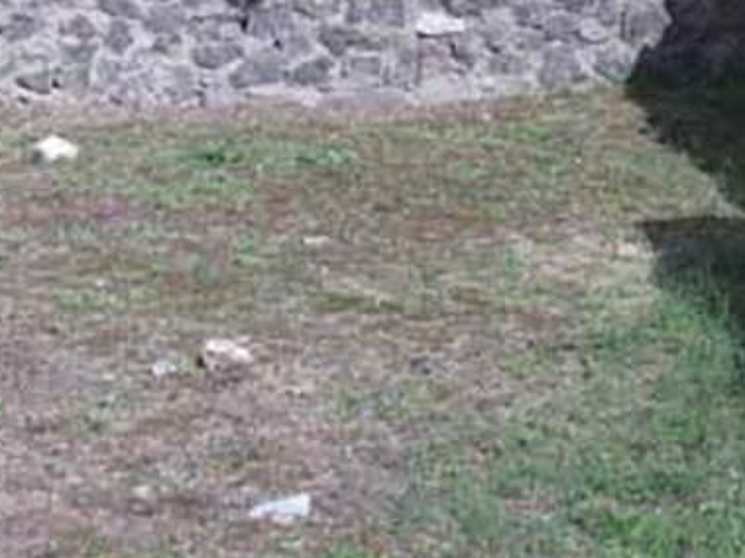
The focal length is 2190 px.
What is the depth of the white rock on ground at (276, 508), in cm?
472.7
